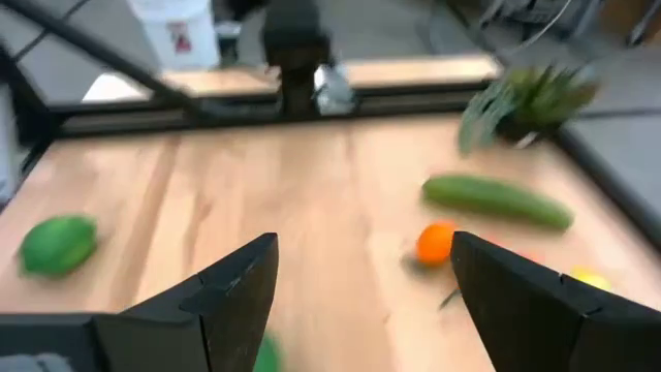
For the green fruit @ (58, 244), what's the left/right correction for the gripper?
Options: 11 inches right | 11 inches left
11 inches left
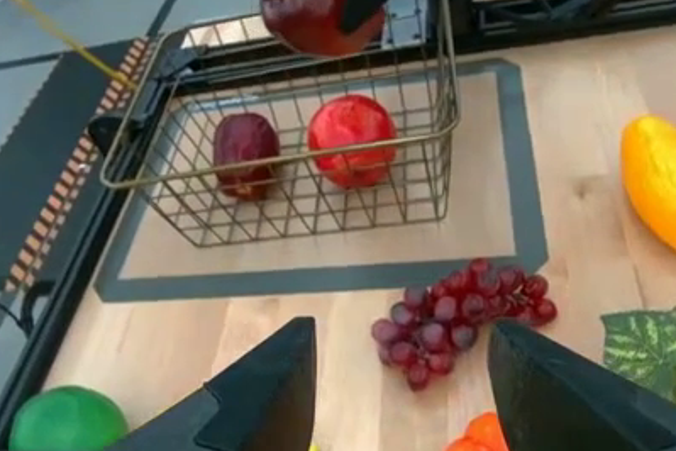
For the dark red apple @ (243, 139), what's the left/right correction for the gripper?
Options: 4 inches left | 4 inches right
4 inches left
